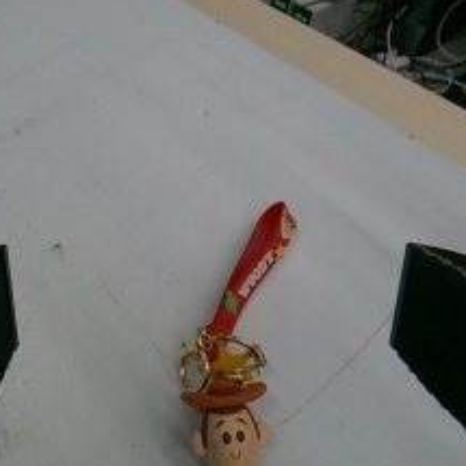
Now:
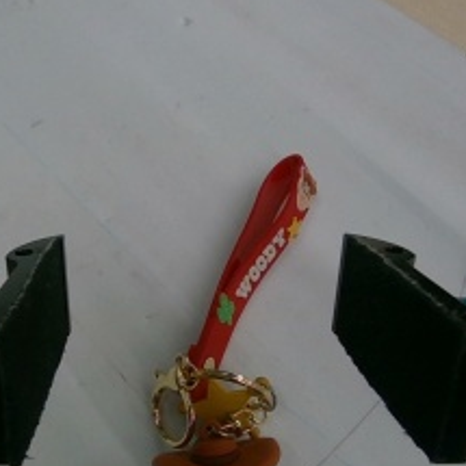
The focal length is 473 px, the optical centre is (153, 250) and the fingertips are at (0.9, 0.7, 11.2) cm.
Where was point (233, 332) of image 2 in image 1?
[238, 319]
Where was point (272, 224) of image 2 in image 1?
[263, 247]
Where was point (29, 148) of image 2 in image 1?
[93, 198]
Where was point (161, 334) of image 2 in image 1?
[186, 322]
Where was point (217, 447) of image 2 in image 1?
[225, 383]
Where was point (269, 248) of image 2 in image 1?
[262, 263]
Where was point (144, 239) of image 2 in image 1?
[174, 259]
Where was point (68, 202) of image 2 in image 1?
[121, 234]
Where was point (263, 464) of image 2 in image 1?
[255, 393]
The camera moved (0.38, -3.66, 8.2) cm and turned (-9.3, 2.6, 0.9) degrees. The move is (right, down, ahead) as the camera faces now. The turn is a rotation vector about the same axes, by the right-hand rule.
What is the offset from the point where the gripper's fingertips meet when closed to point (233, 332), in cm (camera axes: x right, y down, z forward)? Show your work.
In image 1: (238, 319)
Lens distortion: small
With the camera's turn undone = (238, 319) rotated by (9.3, -2.6, -0.9) degrees = (216, 240)
Shift in y = 240 - 332 = -92 px
Pixels from centre = 240 - 250 = -10 px
Depth = (focal length * move down - pixels from centre * move ahead) / shift = (473 * (-3.66) - (-10) * 8.2) / (-92) = (-1731.18 - (-82)) / (-92) = -1649.18 / (-92) = 17.9 cm
Right of the camera = (x - centre x) * depth / focal length = (233 - 153) * 17.9 / 473 = 3.0 cm
Down from the camera = (y - centre y) * depth / focal length = (332 - 250) * 17.9 / 473 = 3.1 cm
Offset = (right, down, depth) - fingertips = (3.0, 3.1, 17.9) - (0.9, 0.7, 11.2) = (2.1, 2.4, 6.7) cm
Between the fingers? no
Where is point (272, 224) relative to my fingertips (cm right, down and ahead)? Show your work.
In image 1: (263, 247)
Lens distortion: small
With the camera's turn undone = (263, 247) rotated by (9.3, -2.6, -0.9) degrees = (241, 168)
Shift in y = 168 - 224 = -56 px
Pixels from centre = 168 - 250 = -82 px
Depth = (focal length * move down - pixels from centre * move ahead) / shift = (473 * (-3.66) - (-82) * 8.2) / (-56) = (-1731.18 - (-672.4)) / (-56) = -1058.78 / (-56) = 18.9 cm
Right of the camera = (x - centre x) * depth / focal length = (272 - 153) * 18.9 / 473 = 4.8 cm
Down from the camera = (y - centre y) * depth / focal length = (224 - 250) * 18.9 / 473 = -1.0 cm
Offset = (right, down, depth) - fingertips = (4.8, -1.0, 18.9) - (0.9, 0.7, 11.2) = (3.9, -1.7, 7.7) cm
Between the fingers? no
